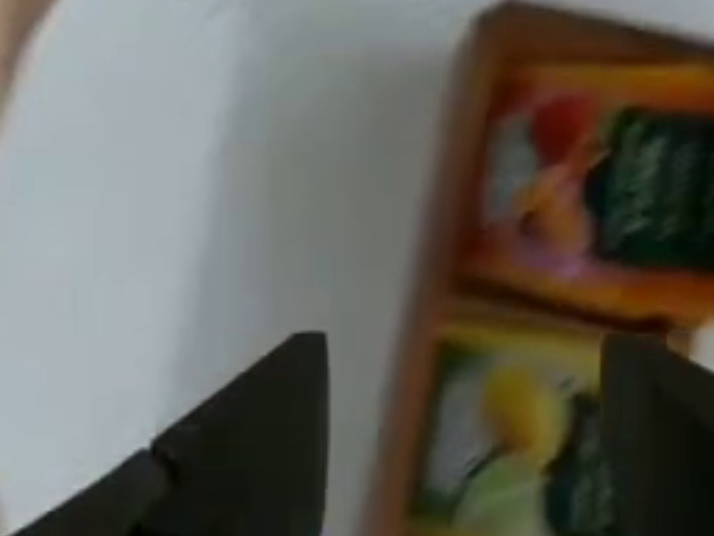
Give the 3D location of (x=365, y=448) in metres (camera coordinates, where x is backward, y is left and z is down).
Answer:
(-0.291, -0.003, 0.057)

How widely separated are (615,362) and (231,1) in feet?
0.750

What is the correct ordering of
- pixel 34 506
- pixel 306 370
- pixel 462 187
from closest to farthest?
pixel 306 370, pixel 462 187, pixel 34 506

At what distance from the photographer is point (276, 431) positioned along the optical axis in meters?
0.079

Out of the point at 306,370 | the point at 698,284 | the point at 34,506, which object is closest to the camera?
the point at 306,370

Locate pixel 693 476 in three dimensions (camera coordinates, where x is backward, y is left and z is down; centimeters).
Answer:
(-8.0, -3.0, 1.9)

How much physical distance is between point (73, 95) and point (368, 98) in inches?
3.78

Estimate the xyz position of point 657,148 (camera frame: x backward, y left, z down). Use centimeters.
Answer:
(-22.9, -7.8, -3.1)

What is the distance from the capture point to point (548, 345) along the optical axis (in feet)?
0.800

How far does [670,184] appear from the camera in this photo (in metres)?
0.227

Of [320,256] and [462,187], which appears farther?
[320,256]

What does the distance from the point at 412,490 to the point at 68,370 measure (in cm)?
11.7

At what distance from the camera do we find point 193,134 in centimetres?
29.3

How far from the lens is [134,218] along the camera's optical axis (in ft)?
0.957

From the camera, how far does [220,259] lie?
29.2 centimetres

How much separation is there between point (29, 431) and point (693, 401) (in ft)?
0.818

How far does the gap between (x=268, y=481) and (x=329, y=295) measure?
8.56 inches

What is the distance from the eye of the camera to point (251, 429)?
7.8 cm

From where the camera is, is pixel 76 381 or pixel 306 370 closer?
pixel 306 370

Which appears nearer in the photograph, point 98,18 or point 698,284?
point 698,284

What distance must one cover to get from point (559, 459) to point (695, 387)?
0.160 m

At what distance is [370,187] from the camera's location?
0.293 meters

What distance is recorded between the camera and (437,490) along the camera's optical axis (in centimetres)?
25.6
